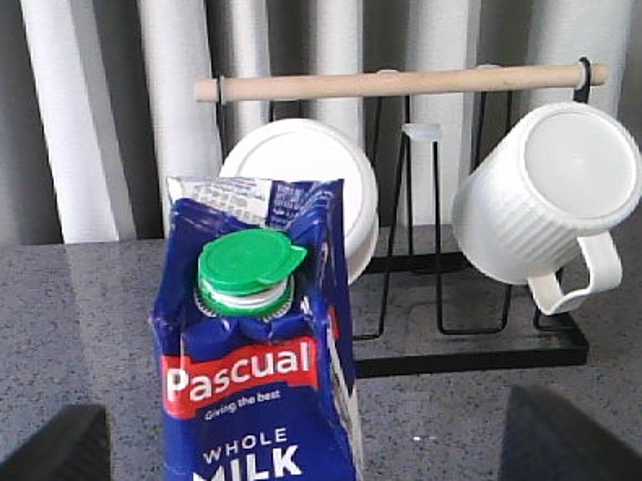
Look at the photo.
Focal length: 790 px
Query: Is the statement that the green cap located at (249, 262) outsizes the cup in real life untrue?
Result: yes
Query: Consider two claims. First: the cup is farther from the lens than the green cap located at (249, 262). Second: the green cap located at (249, 262) is farther from the lens than the cup. Which one is correct, the second claim or the first claim?
Result: the first claim
Query: Is it a mistake to think the green cap located at (249, 262) is smaller in real life than the cup?
Result: no
Query: Suppose the cup is pushed on its left side, camera view. Does it slide toward the green cap located at (249, 262)?
Result: no
Query: If the image were flipped vertically, which would be further left, the green cap located at (249, 262) or the cup?
Result: the green cap
Query: Suppose someone stood far beyond both objects, looking straight back toward the camera. Which would be nearer to them, the cup or the green cap located at (249, 262)?
Result: the cup
